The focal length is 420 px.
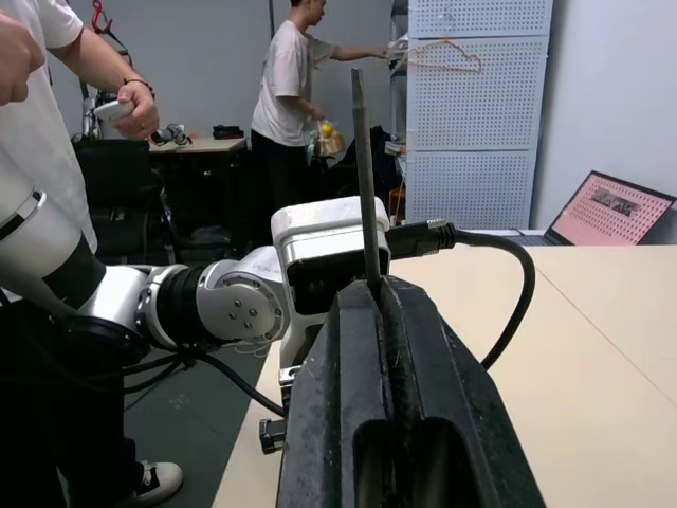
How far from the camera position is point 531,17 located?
117.5cm

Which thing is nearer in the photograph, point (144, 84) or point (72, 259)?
point (72, 259)

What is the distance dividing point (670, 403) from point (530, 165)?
3.656 ft

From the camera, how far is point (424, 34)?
48.04 inches

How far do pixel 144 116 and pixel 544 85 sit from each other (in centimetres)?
117.4

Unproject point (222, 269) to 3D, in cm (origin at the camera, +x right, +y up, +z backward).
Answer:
(-7.0, -0.8, -26.5)

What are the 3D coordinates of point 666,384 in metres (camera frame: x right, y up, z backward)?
(0.322, -0.123, -0.396)

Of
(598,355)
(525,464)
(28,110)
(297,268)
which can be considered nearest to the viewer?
(525,464)

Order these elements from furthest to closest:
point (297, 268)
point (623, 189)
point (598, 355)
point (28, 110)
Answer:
point (623, 189) → point (28, 110) → point (598, 355) → point (297, 268)

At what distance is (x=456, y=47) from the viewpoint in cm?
122.5

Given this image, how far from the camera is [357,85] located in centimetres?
9.5

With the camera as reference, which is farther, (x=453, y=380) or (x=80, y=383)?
(x=80, y=383)

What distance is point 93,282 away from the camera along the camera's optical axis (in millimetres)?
296

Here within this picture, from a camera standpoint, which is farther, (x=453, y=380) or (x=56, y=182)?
(x=56, y=182)

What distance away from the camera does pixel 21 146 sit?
1.974 feet

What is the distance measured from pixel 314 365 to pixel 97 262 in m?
0.291

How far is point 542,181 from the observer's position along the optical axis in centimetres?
133.4

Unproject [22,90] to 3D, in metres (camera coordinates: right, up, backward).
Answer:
(-0.318, 0.171, -0.421)

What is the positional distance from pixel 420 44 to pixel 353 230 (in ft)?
4.104

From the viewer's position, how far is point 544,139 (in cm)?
130.4

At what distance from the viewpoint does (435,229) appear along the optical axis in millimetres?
180

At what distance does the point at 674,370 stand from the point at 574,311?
0.418ft

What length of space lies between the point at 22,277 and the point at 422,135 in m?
1.243
